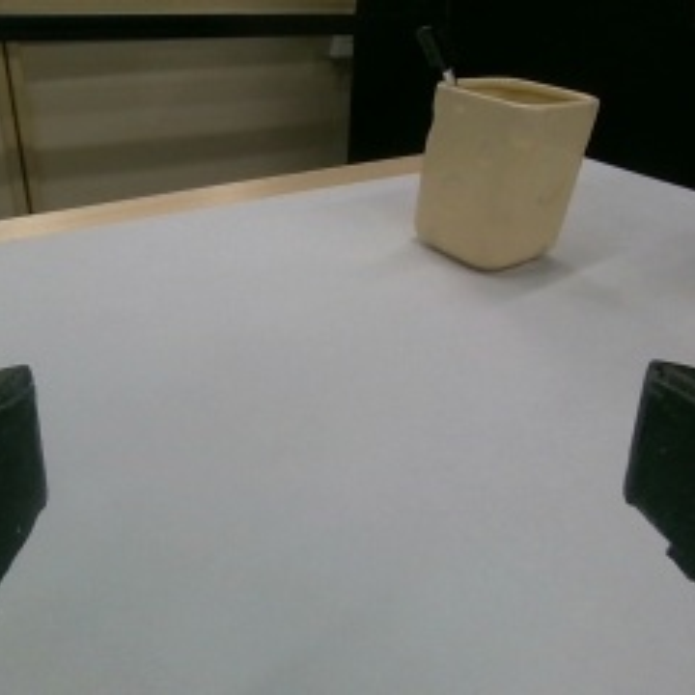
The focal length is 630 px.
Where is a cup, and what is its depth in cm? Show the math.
Position in the image: (502, 172)
Endpoints: (423, 156), (570, 189)
Size in pixels = √((570 − 423)² + (189 − 156)²) = 151 px
Actual size ≈ 9.6 cm
Distance = focal length × actual size / size in pixels = 630 × 9.6 / 151 = 40.1 cm
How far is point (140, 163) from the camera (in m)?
1.60
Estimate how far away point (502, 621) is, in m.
0.20
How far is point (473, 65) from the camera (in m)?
1.37
